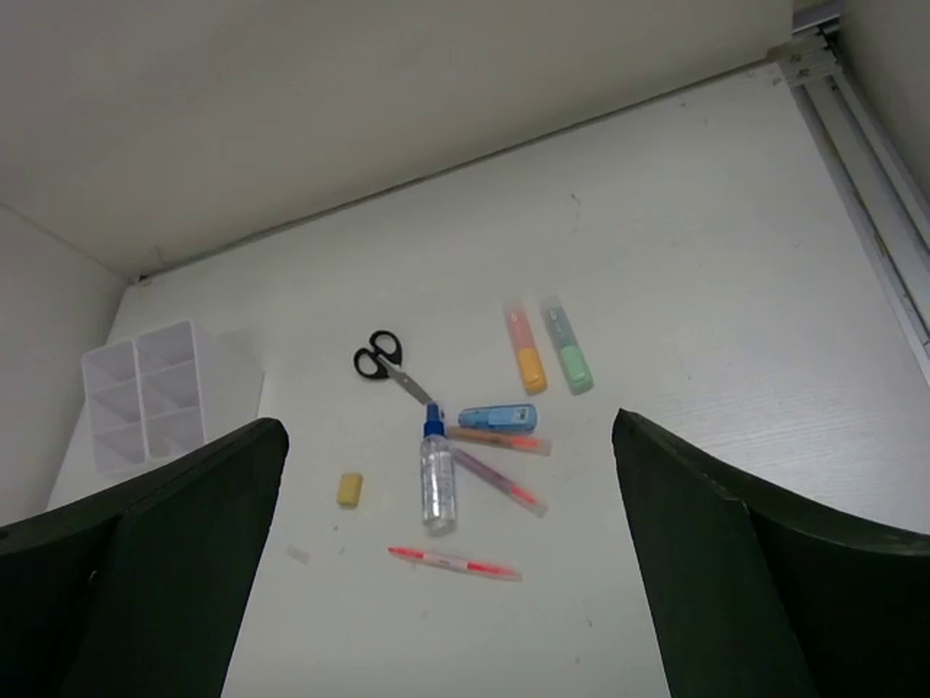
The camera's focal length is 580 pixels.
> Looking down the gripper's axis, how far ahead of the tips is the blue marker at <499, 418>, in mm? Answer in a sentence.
The blue marker at <499, 418> lies ahead of the gripper tips, along the gripper axis, by 247 mm.
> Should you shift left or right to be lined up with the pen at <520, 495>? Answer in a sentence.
The lateral correction needed for the pen at <520, 495> is to the right.
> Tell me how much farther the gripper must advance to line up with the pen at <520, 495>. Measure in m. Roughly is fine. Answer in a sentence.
Moving straight along its axis, the tool tip reaches the level of the pen at <520, 495> after 0.17 m.
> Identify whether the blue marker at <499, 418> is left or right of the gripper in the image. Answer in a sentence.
In the photo, the blue marker at <499, 418> is found to the right of the gripper.
